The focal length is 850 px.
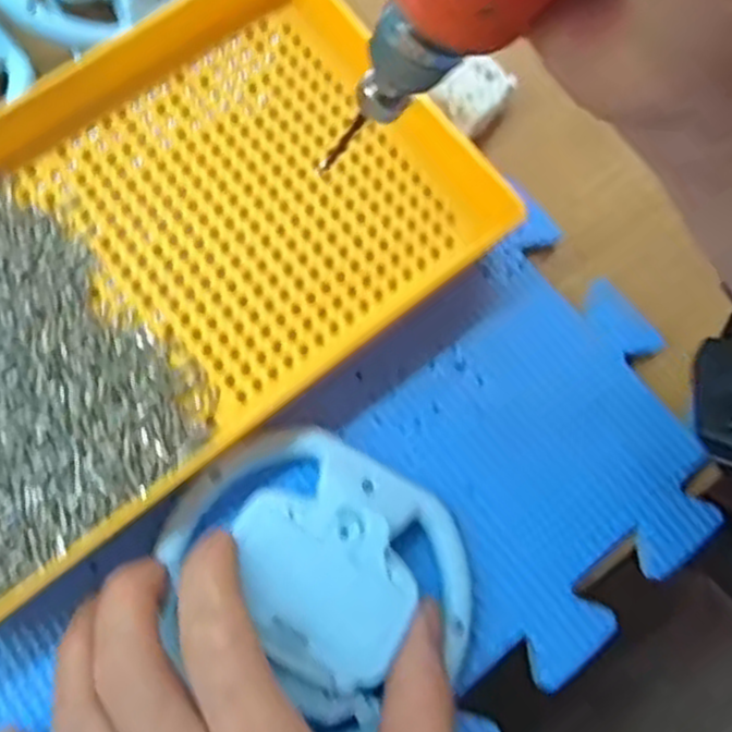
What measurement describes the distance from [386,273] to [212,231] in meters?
0.07

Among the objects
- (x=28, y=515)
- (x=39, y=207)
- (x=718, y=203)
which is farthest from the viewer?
(x=39, y=207)

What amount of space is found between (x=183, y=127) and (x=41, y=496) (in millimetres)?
148

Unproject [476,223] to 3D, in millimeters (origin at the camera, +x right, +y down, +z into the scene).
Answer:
(42, -55, 325)

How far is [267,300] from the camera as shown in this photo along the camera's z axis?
12.30 inches

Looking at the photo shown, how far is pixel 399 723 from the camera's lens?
265 millimetres

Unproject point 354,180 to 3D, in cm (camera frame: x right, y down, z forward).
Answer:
(-0.5, -7.3, 32.6)

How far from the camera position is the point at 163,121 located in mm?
322

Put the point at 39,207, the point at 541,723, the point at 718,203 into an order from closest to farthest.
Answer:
1. the point at 718,203
2. the point at 39,207
3. the point at 541,723

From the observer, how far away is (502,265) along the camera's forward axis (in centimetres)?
33.7

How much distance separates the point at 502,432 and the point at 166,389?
0.408ft

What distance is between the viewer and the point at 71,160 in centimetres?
31.5

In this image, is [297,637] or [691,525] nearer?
[297,637]

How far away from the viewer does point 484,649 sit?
30.7 cm

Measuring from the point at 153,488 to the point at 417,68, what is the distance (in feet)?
0.53

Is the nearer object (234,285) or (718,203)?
(718,203)

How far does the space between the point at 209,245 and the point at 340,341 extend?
0.06 m

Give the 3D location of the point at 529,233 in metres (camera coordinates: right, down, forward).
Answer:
(0.065, -0.054, 0.342)

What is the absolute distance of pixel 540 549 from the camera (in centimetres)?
31.8

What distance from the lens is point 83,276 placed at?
0.30 metres

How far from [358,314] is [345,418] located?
3.9 centimetres

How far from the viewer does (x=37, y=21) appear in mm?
313

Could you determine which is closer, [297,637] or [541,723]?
[297,637]
